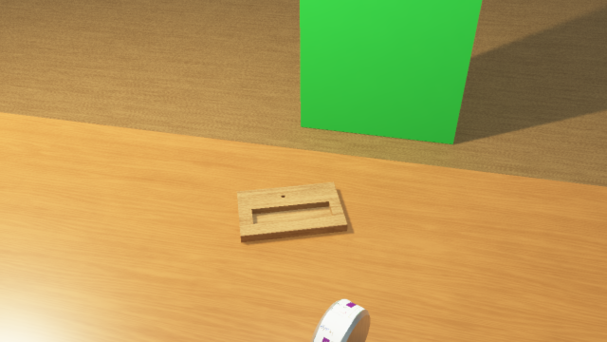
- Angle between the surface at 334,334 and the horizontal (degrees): 29
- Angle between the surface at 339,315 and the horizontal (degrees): 1
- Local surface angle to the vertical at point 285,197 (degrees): 89
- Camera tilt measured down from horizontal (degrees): 37
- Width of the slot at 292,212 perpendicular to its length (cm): 3.4
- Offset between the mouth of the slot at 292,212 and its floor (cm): 1.1
